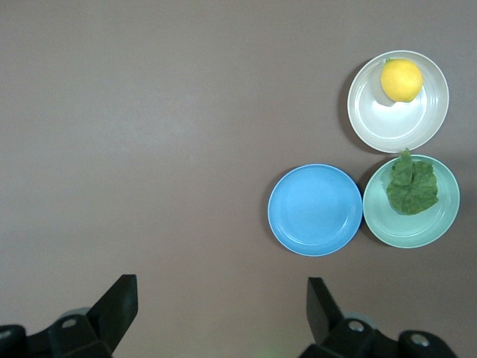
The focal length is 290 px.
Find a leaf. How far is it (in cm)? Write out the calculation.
Position in the image: (411, 190)
Opposite edges: (398, 211), (427, 162)
Apparent size = √((427 − 398)² + (211 − 162)²) = 57 px
Real size ≈ 11.5 cm
Distance = focal length × real size ÷ apparent size = 290 × 11.5 ÷ 57 = 58.5 cm
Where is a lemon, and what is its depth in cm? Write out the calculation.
Position in the image: (401, 76)
Opposite edges: (401, 59), (401, 101)
Apparent size = 101 − 59 = 42 px
Real size ≈ 7.7 cm
Distance = focal length × real size ÷ apparent size = 290 × 7.7 ÷ 42 = 53.2 cm
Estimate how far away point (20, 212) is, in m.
0.649
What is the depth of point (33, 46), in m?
0.596
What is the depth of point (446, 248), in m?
0.630
